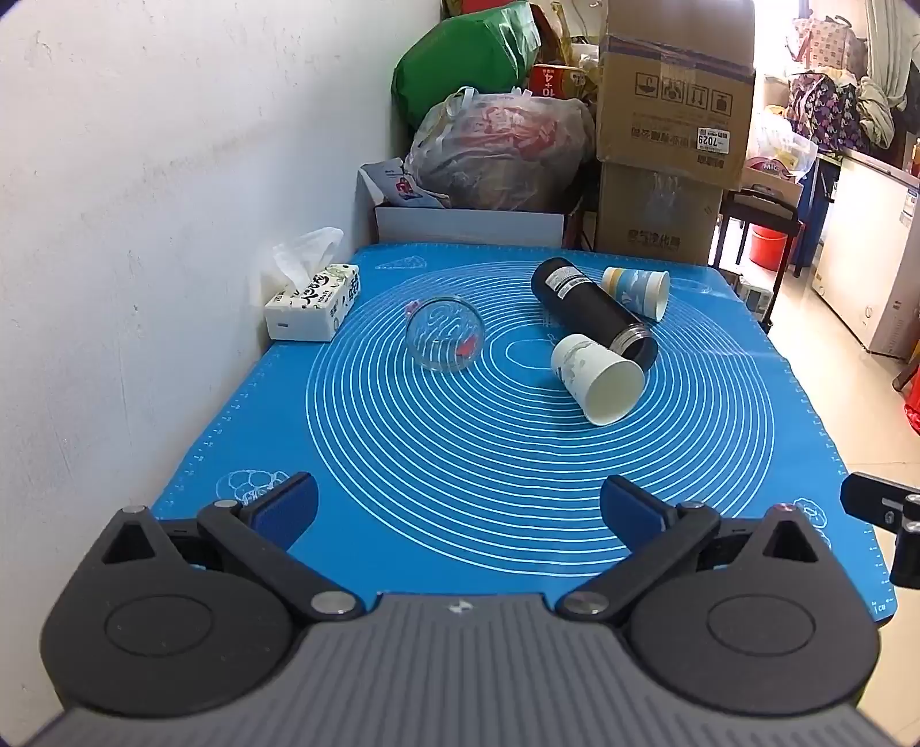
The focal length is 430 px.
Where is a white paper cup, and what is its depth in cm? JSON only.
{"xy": [605, 382], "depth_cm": 36.4}
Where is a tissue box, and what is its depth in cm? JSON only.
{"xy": [311, 315], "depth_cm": 49.3}
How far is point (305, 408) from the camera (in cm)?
41.8
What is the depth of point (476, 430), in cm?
39.2
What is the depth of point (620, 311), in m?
0.443
